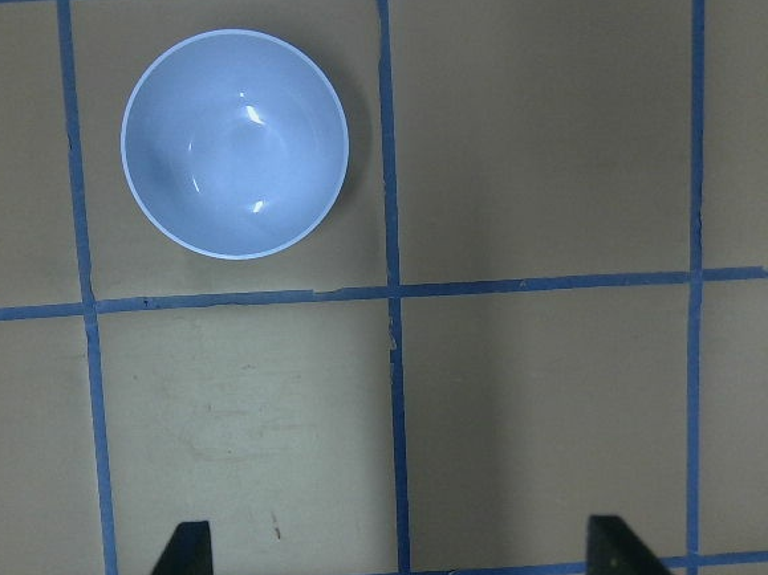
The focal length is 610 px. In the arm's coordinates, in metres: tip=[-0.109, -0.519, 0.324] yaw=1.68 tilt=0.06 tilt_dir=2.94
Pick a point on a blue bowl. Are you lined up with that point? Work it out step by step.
Blue bowl: pixel (235, 143)
Spot straight below the gripper: (358, 361)
Offset right in the image: about -0.090 m
Offset up in the image: about 0.170 m
Image right, in the arm's axes = (cos(yaw), sin(yaw)) = (cos(1.68), sin(1.68)) = (-0.109, 0.994)
Image up, in the arm's axes = (-sin(yaw), cos(yaw)) = (-0.994, -0.109)
Move = offset right * image right + offset up * image up = -0.090 * (-0.109, 0.994) + 0.170 * (-0.994, -0.109) = (-0.159, -0.108) m
Goal = tip + move = (-0.109, -0.519) + (-0.159, -0.108) = (-0.268, -0.627) m
Distance to move = sqrt((-0.159)^2 + (-0.108)^2) = 0.192 m
Lined up (within 0.02 m)? 0.192 >= 0.02, so no
